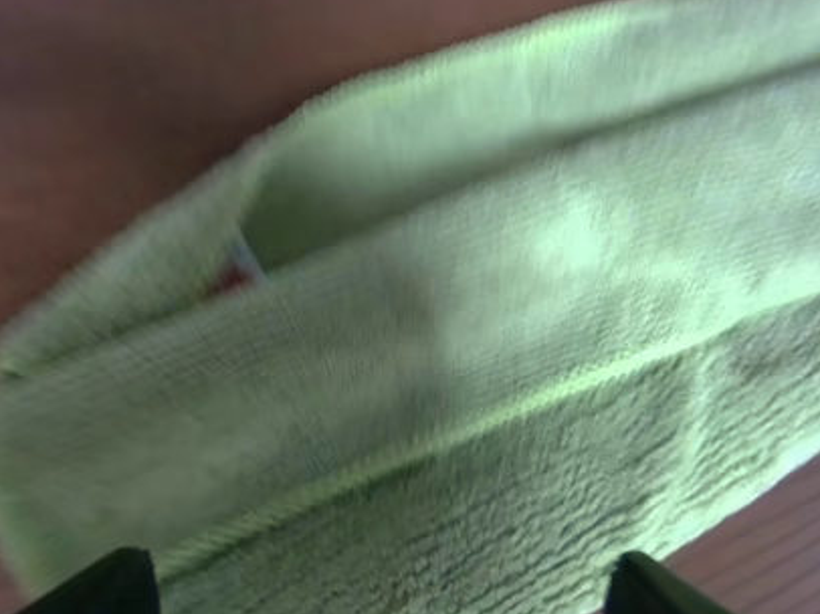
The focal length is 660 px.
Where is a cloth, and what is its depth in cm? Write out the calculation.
Pixel: (627, 231)
Opposite edges: (364, 79), (682, 544)
Apparent size = sqrt((682 - 364)^2 + (544 - 79)^2) = 563 px
Real size: about 13.2 cm
Depth = focal length * real size / apparent size = 660 * 13.2 / 563 = 15.5 cm
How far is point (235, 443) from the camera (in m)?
0.13
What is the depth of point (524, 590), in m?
0.13
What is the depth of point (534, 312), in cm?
14.6
